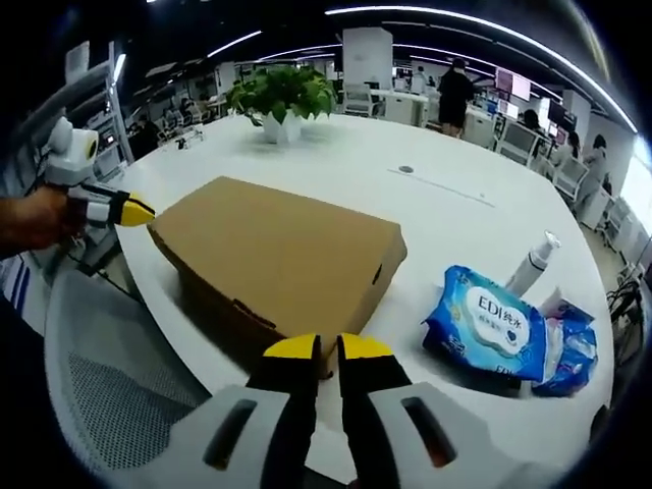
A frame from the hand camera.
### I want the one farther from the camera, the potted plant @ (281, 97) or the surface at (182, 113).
the surface at (182, 113)

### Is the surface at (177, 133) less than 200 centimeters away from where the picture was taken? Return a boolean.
false

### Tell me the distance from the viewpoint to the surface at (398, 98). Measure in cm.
241.4 centimeters

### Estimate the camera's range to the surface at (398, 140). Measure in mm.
710 millimeters

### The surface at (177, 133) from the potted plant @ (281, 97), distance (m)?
5.802 meters

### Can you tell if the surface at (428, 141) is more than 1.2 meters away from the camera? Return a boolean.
false

